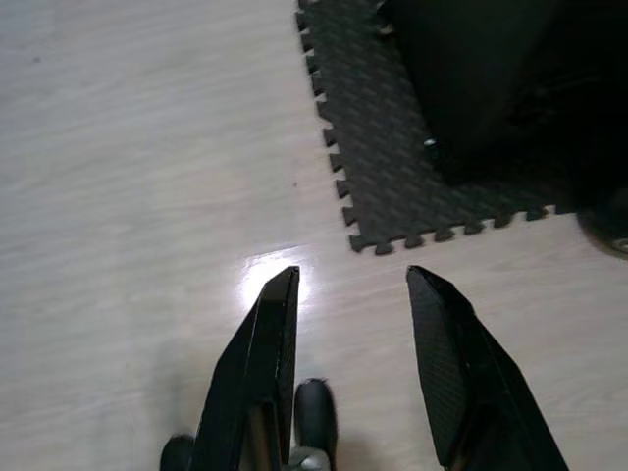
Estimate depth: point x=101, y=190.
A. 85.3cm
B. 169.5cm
A
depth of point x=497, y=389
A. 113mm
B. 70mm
B
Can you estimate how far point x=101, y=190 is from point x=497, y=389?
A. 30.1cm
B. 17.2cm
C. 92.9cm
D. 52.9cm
C
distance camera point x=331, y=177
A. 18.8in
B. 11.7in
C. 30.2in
C
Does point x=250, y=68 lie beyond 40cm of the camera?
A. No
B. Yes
B
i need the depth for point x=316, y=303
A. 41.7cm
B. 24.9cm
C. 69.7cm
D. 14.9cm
C
